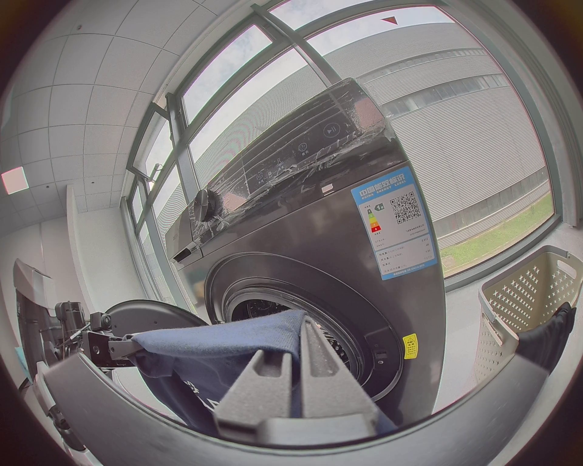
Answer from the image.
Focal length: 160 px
Q1. Distance from point (358, 126) to point (353, 171)?
[a] 73 mm
[b] 46 mm
A1. b

Q2. Which object, point (231, 182) or point (339, 168), has more distance to the camera?
[a] point (339, 168)
[b] point (231, 182)
A2. b

Q3. Please report the distance between the lens and point (252, 235).
[a] 159 mm
[b] 326 mm
[c] 228 mm
[d] 468 mm
A3. c

Q4. Point (358, 126) vs point (348, 292), which is nearer the lens?
[a] point (348, 292)
[b] point (358, 126)
A4. b

